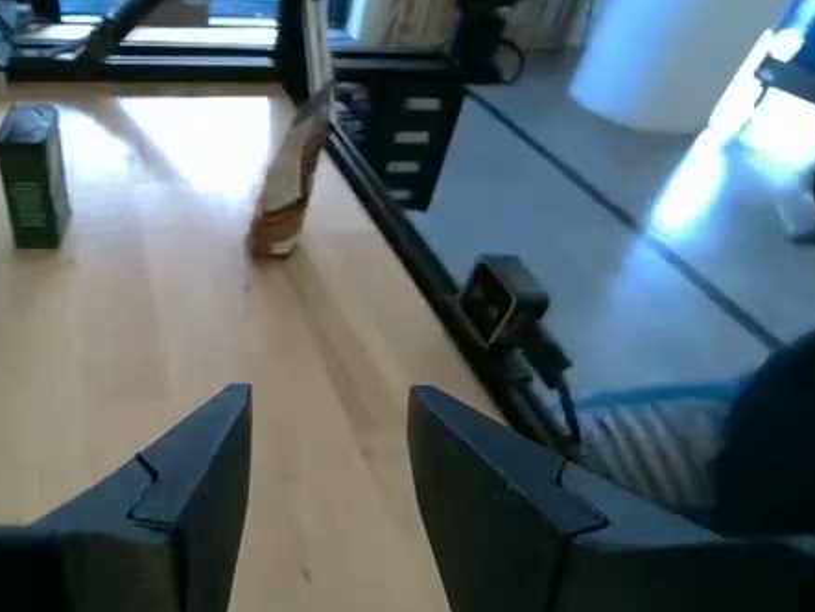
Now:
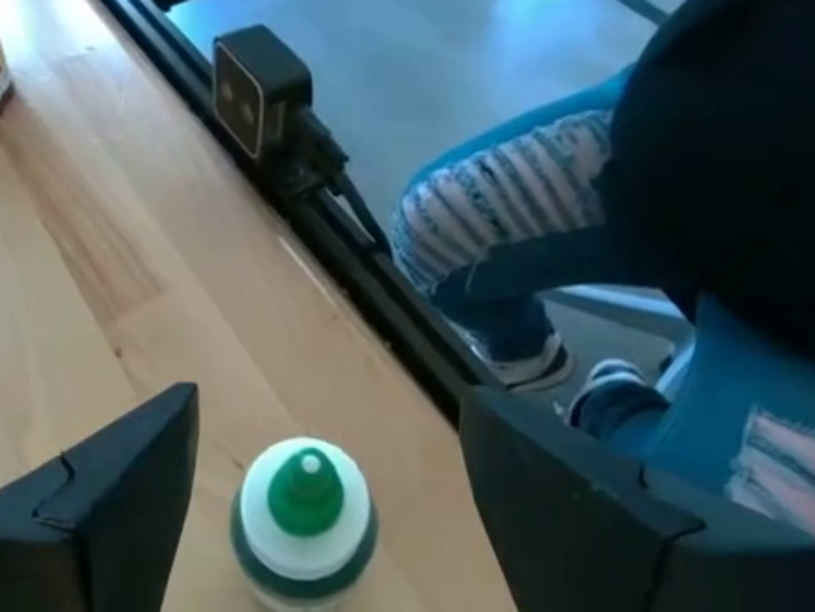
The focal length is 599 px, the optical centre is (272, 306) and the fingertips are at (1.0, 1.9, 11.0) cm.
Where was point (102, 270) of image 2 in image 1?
[357, 390]
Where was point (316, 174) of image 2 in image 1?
[532, 370]
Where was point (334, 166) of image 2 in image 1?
[557, 368]
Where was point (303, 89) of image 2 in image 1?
[542, 307]
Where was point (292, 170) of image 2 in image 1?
[511, 362]
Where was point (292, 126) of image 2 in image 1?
[524, 330]
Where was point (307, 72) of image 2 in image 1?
[547, 297]
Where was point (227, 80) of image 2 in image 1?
[480, 285]
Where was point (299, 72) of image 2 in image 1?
[542, 296]
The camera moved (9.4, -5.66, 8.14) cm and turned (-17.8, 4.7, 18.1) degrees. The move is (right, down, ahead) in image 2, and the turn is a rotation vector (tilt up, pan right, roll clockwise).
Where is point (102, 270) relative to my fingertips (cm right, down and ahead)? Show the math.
Match in image 1: (357, 390)
Lens distortion: small
Corrected for the turn = (357, 390) rotated by (17.8, -4.7, -18.1) degrees = (301, 182)
Shift in x = 301 - 102 = 199 px
Pixels from centre = 301 - 272 = 29 px
Depth = (focal length * move right - pixels from centre * move ahead) / shift = (599 * 9.4 - 29 * 8.14) / 199 = (5630.6 - 236.06) / 199 = 5394.54 / 199 = 27.1 cm
Right of the camera = (x - centre x) * depth / focal length = (102 - 272) * 27.1 / 599 = -7.7 cm
Down from the camera = (y - centre y) * depth / focal length = (270 - 306) * 27.1 / 599 = -1.6 cm
From the fingertips = (right, down, depth) - fingertips = (-7.7, -1.6, 27.1) - (1.0, 1.9, 11.0) = (-8.7, -3.5, 16.1) cm
If I closed now, would that point be between the fingertips? no
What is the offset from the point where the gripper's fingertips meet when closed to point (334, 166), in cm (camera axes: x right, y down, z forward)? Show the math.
Match in image 1: (557, 368)
Lens distortion: small
Corrected for the turn = (557, 368) rotated by (17.8, -4.7, -18.1) degrees = (485, 98)
Shift in x = 485 - 334 = 151 px
Pixels from centre = 485 - 272 = 213 px
Depth = (focal length * move right - pixels from centre * move ahead) / shift = (599 * 9.4 - 213 * 8.14) / 151 = (5630.6 - 1733.82) / 151 = 3896.78 / 151 = 25.8 cm
Right of the camera = (x - centre x) * depth / focal length = (334 - 272) * 25.8 / 599 = 2.7 cm
Down from the camera = (y - centre y) * depth / focal length = (166 - 306) * 25.8 / 599 = -6.0 cm
From the fingertips = (right, down, depth) - fingertips = (2.7, -6.0, 25.8) - (1.0, 1.9, 11.0) = (1.7, -7.9, 14.8) cm
If I closed now, would that point be between the fingertips? no
